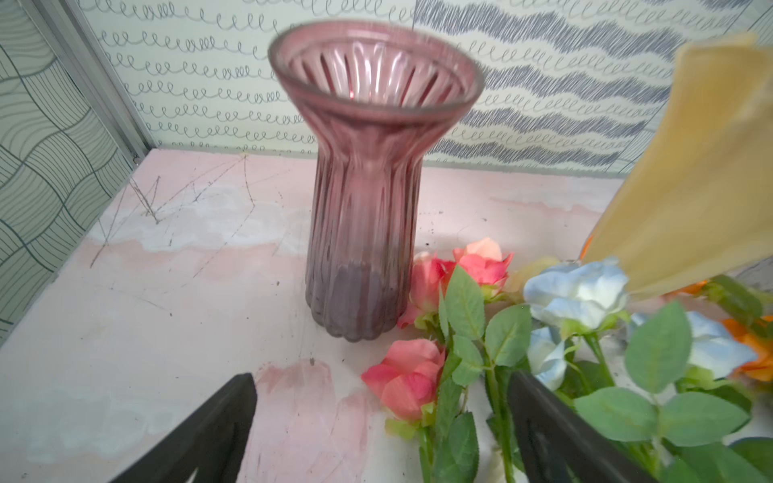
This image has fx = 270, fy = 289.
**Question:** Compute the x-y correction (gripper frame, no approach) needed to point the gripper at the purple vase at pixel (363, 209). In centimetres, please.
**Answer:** left 1 centimetre and up 3 centimetres

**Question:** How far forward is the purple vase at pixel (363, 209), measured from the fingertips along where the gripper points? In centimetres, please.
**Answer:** 8 centimetres

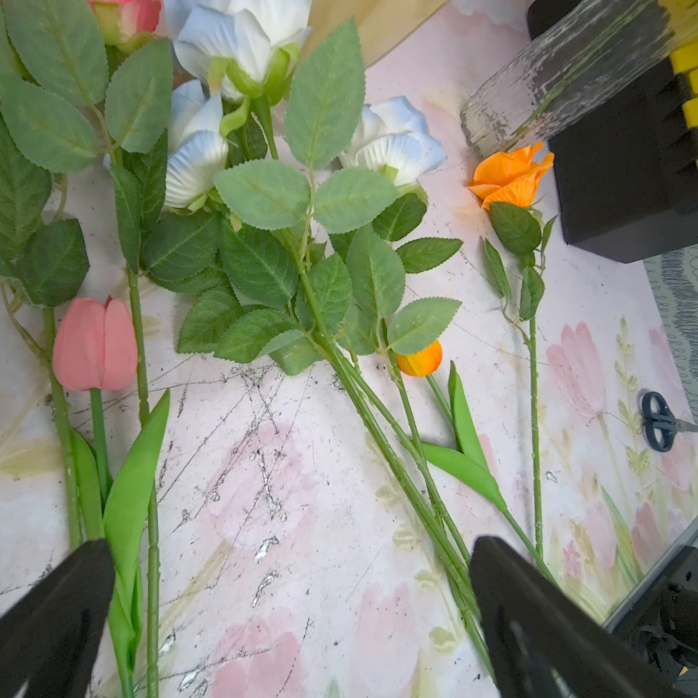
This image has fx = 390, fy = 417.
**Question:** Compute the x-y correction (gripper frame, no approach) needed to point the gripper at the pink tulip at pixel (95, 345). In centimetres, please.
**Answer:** left 9 centimetres and up 1 centimetre

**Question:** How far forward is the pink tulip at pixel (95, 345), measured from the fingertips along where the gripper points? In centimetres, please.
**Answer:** 10 centimetres

